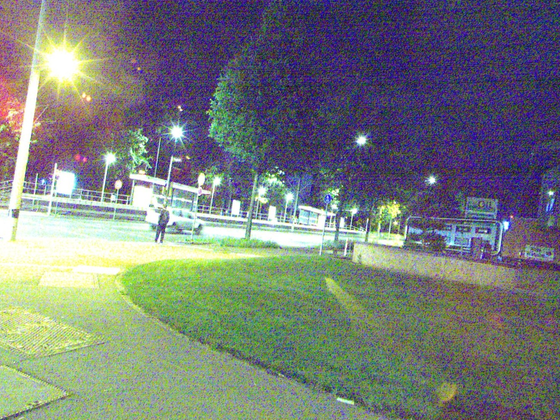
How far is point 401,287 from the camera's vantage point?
268 inches

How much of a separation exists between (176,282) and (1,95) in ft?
150

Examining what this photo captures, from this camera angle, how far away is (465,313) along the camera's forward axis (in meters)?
6.07

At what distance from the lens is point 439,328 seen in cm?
556

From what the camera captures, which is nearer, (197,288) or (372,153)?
(197,288)

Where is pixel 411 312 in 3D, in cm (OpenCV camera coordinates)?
(170, 129, 600)

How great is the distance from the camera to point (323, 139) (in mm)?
24056

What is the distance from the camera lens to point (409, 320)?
5726mm

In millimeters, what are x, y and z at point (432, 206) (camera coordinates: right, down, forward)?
(4816, -99, 14797)

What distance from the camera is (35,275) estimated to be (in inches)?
301

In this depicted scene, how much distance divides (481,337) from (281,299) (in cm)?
250

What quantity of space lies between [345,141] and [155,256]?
2669 cm

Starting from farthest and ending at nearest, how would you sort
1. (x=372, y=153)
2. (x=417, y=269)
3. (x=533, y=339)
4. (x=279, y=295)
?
(x=372, y=153) > (x=417, y=269) > (x=279, y=295) > (x=533, y=339)

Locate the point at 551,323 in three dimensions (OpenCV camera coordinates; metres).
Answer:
(3.42, 1.38, 5.97)

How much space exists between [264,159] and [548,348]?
19469 mm

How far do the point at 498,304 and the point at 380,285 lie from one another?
1570mm

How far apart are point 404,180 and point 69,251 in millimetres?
39223

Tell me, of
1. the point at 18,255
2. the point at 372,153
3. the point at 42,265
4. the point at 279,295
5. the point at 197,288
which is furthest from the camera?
the point at 372,153

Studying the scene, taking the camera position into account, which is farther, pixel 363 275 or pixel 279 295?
pixel 363 275

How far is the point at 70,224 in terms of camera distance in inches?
933

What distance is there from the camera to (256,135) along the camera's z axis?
23.1 m

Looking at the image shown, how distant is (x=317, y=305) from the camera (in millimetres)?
6134

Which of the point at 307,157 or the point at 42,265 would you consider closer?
the point at 42,265
